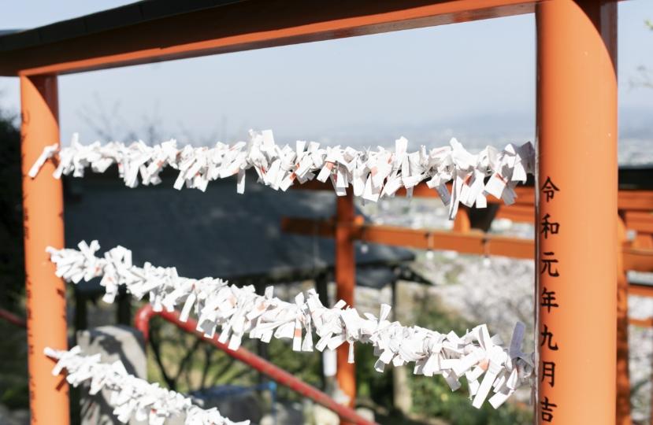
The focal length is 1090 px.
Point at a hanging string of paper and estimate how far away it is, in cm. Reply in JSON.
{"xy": [309, 165], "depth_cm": 288.7}
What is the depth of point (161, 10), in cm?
304.1
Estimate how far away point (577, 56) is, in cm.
273.0
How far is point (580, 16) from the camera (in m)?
2.73
